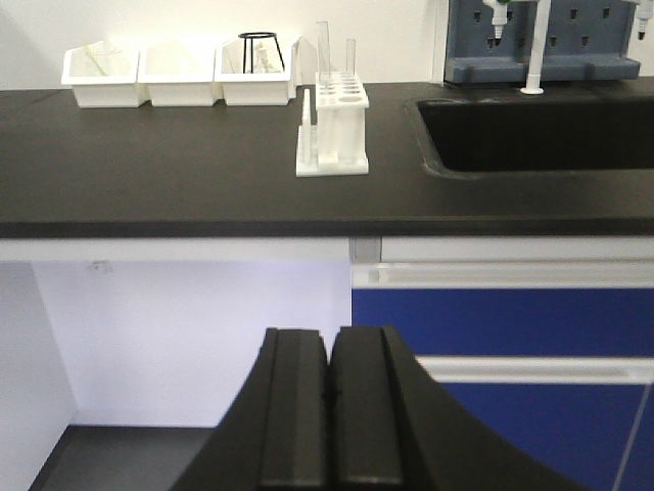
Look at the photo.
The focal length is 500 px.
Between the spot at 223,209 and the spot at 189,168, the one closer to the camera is the spot at 223,209.
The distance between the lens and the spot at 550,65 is 1089 millimeters.
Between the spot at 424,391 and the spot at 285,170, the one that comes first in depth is the spot at 424,391.
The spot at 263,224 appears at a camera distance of 570 millimeters.
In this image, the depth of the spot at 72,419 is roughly 1228 millimeters.
